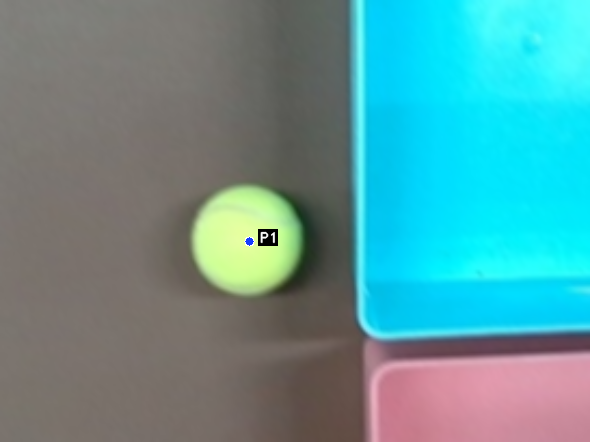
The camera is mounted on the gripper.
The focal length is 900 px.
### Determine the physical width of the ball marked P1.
0.068 m

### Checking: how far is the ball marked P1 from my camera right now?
0.527 m

